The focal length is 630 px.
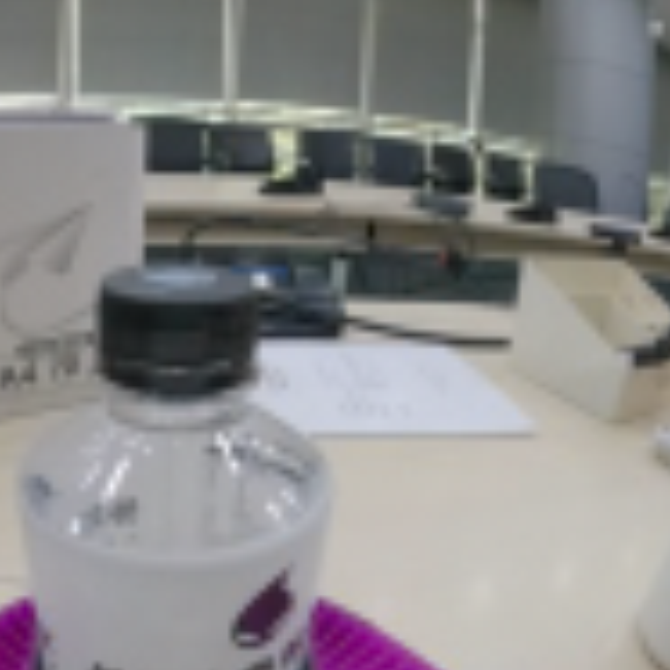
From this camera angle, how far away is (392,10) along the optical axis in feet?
17.865

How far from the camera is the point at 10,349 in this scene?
0.406 m

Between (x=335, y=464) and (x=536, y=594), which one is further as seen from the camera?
(x=335, y=464)

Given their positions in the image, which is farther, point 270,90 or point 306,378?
point 270,90

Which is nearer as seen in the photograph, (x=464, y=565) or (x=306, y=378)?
(x=464, y=565)

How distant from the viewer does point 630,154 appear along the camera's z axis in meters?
4.322

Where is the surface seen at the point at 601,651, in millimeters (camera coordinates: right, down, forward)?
(152, 160, 279)

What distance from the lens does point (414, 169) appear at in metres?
5.417

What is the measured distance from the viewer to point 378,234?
191.9 cm

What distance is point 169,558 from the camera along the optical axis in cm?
8.5

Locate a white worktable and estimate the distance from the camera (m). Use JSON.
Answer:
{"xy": [522, 529], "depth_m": 0.385}

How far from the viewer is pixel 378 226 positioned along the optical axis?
1914 millimetres

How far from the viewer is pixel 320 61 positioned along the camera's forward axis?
532.5 cm

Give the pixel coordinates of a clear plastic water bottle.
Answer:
[176, 615]

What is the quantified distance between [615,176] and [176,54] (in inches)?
142.91

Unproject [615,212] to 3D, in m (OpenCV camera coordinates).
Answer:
(2.257, -0.941, 4.510)

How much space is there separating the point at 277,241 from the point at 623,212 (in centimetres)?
372.3

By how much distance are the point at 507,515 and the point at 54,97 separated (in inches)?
195.02

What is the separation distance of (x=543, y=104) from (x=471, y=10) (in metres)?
1.856
